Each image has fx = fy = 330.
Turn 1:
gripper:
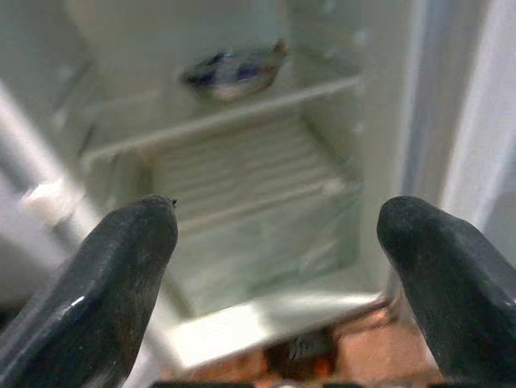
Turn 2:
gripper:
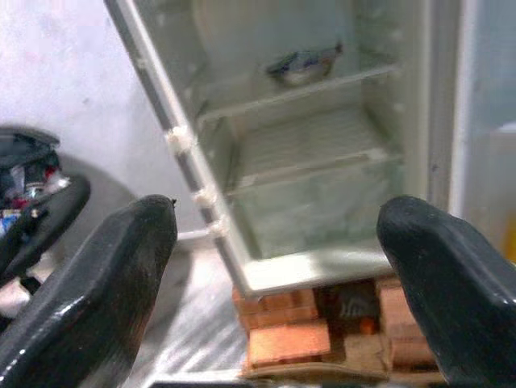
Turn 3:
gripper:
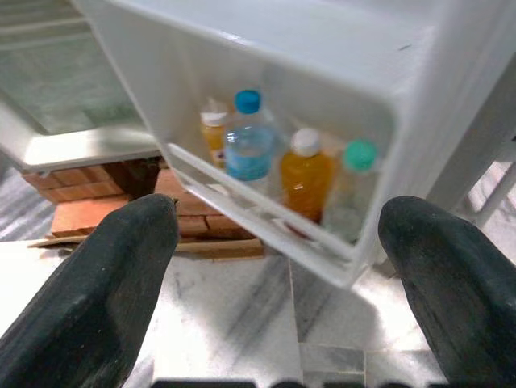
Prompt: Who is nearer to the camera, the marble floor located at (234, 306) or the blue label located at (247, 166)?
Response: the blue label

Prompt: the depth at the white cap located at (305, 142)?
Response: 35.9 cm

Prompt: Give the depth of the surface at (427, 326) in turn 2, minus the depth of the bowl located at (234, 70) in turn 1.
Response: -36.3 cm

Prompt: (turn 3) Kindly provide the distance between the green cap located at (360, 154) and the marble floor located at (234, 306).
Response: 54.2 cm

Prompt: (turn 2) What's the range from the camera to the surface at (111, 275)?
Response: 6.2 cm

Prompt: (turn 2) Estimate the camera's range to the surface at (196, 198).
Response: 61.2 cm

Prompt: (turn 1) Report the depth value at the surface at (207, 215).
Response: 51.4 cm

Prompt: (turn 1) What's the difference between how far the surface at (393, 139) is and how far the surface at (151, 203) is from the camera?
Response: 32.0 cm

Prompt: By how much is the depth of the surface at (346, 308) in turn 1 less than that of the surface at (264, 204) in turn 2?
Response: 11.6 cm

